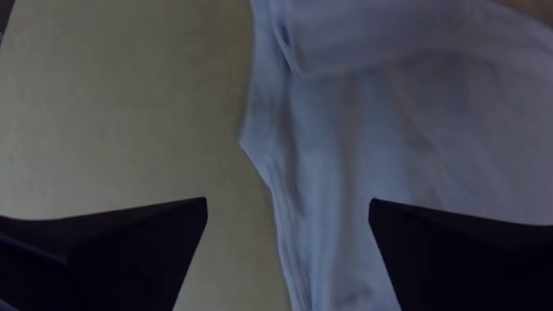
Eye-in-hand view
I need to know if the shirt at (441, 118) is closer than 4.3 inches to the camera. (Y/N)

N

Quick one: depth of the spot at (510, 193)?

10 inches

What's the range from the camera to the spot at (420, 246)?

3 inches

So how far is the shirt at (441, 118) from the spot at (51, 90)?

14 inches

Out of the spot at (144, 221) and the spot at (224, 40), which is closer in?

the spot at (144, 221)

The spot at (156, 157) is how far from the camera?

8 inches

